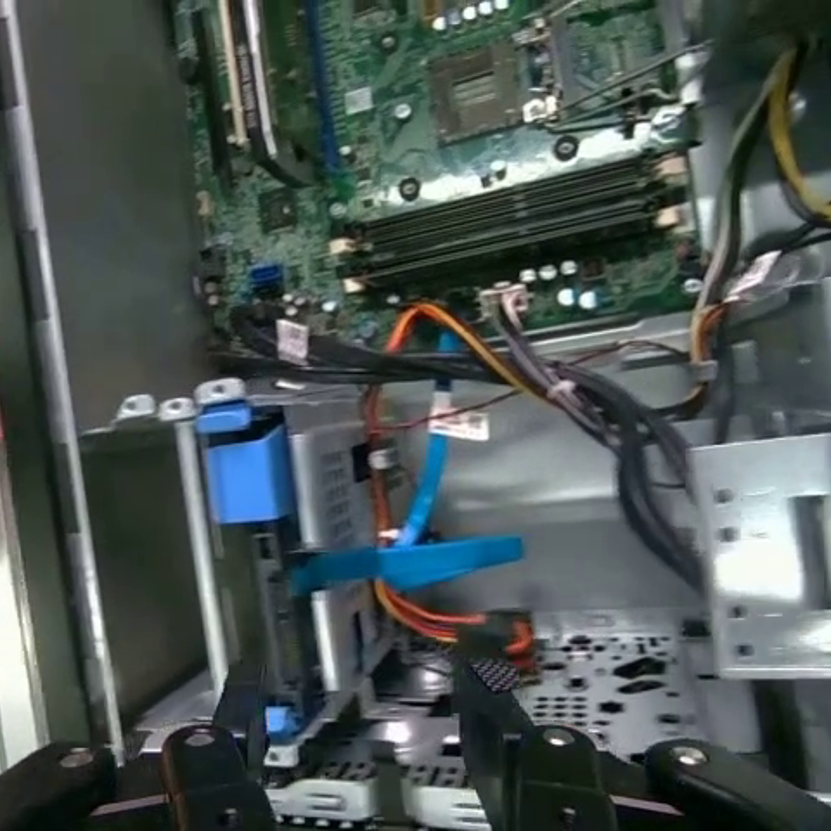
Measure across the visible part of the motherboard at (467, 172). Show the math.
Actual span: about 24.7 cm
Opposite edges: (196, 172), (686, 172)
Span in the image = 686 - 196 = 490 px
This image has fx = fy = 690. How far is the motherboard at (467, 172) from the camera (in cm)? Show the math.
Depth = focal length * actual span / span in the image = 690 * 24.7 / 490 = 34.8 cm
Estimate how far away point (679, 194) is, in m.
0.283
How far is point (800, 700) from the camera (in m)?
0.186
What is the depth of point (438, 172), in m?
0.337
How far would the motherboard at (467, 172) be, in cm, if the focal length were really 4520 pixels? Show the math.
Depth = focal length * actual span / span in the image = 4520 * 24.7 / 490 = 227.8 cm
